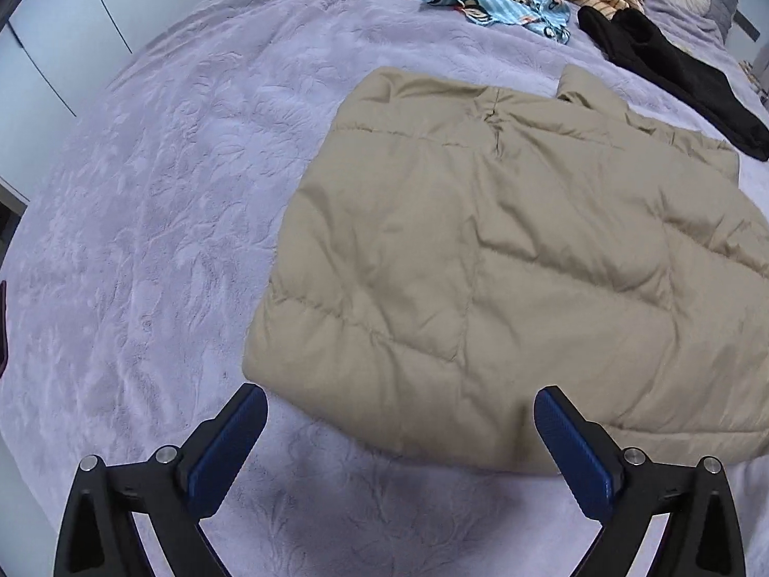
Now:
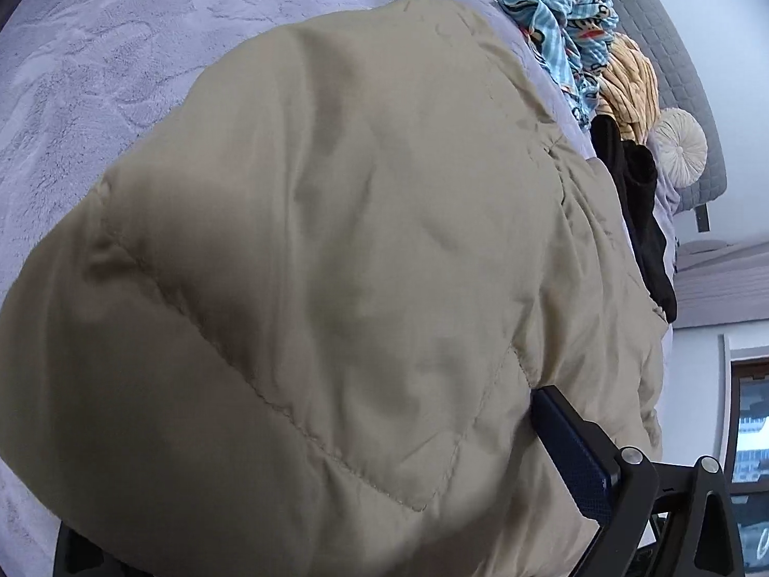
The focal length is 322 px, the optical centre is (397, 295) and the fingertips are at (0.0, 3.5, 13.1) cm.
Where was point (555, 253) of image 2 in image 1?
[492, 177]
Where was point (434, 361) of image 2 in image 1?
[412, 277]
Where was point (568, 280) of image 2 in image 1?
[508, 188]
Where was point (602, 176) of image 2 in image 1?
[566, 83]
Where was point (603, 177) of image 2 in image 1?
[568, 82]
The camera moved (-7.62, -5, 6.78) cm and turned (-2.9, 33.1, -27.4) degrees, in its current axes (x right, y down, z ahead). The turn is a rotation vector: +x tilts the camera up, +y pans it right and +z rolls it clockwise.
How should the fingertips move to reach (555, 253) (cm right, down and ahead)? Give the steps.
Same point in image 1: (492, 177)
Lens distortion: noticeable, but triangulation still works here
Without the rotation = (492, 177) rotated by (2.9, -33.1, 27.4) degrees = (355, 176)
Parallax in x = 355 - 555 = -200 px
Pixels from centre = 355 - 397 = -42 px
Depth = (focal length · move right - pixels from centre · move ahead) / parallax = (322 · (-7.62) - (-42) · 6.78) / (-200) = (-2453.64 - (-284.76)) / (-200) = -2168.88 / (-200) = 10.8 cm
Right of the camera ≈ 5.8 cm
Down from the camera ≈ -1.5 cm
Offset = (right, down, depth) - fingertips = (5.8, -1.5, 10.8) - (0.0, 3.5, 13.1) = (5.8, -5.0, -2.3) cm
Would closing now pinch that exact spot? no
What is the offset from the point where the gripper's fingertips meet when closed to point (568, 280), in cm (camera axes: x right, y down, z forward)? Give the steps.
Same point in image 1: (508, 188)
Lens distortion: noticeable, but triangulation still works here
Without the rotation = (508, 188) rotated by (2.9, -33.1, 27.4) degrees = (363, 195)
Parallax in x = 363 - 568 = -205 px
Pixels from centre = 363 - 397 = -34 px
Depth = (focal length · move right - pixels from centre · move ahead) / parallax = (322 · (-7.62) - (-34) · 6.78) / (-205) = (-2453.64 - (-230.52)) / (-205) = -2223.12 / (-205) = 10.8 cm
Right of the camera ≈ 6.4 cm
Down from the camera ≈ -0.5 cm
Offset = (right, down, depth) - fingertips = (6.4, -0.5, 10.8) - (0.0, 3.5, 13.1) = (6.4, -4.0, -2.3) cm
Would closing now pinch that exact spot? no
